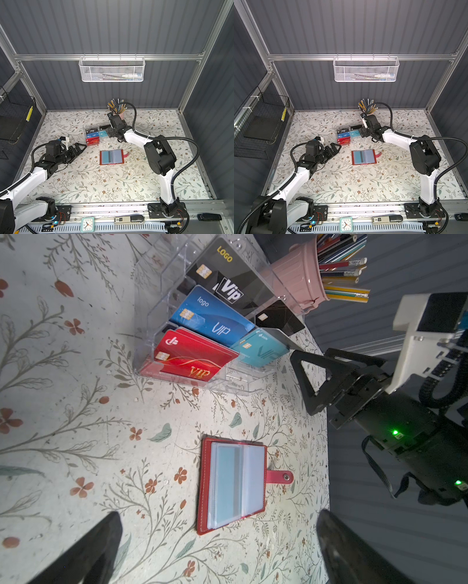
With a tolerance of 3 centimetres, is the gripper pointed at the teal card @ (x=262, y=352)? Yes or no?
No.
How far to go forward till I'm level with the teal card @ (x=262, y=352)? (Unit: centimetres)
20.9
